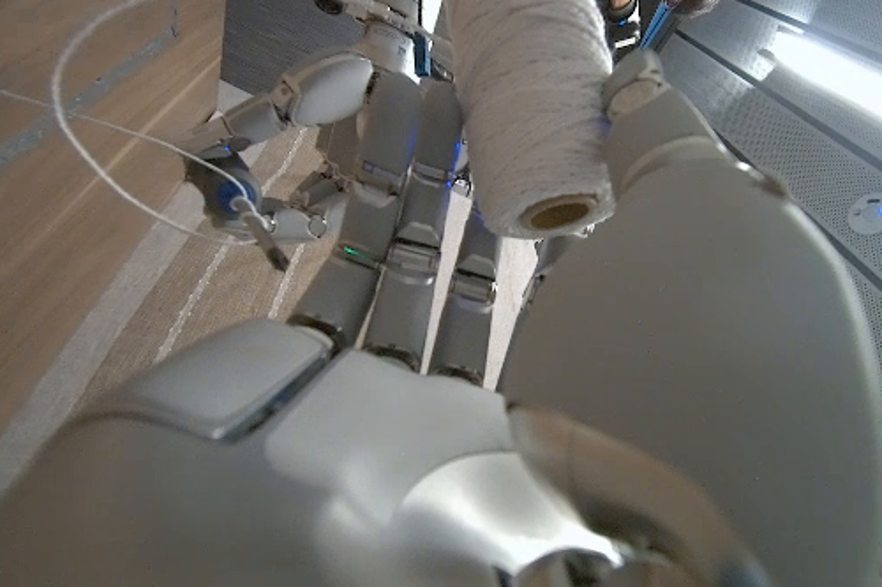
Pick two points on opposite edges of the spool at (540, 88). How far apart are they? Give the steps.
Actual span ≈ 4.4 cm
Edges: (459, 100), (606, 80)
Span in pixels = √((606 − 459)² + (100 − 80)²) = 148 px
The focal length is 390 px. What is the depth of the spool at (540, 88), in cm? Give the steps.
Distance = focal length × actual span / span in pixels = 390 × 4.4 / 148 = 11.6 cm
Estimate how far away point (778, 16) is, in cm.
145.1
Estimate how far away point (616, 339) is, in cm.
6.2
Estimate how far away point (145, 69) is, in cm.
49.1
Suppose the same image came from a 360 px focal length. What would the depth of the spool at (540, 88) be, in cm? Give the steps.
Distance = focal length × actual span / span in pixels = 360 × 4.4 / 148 = 10.7 cm
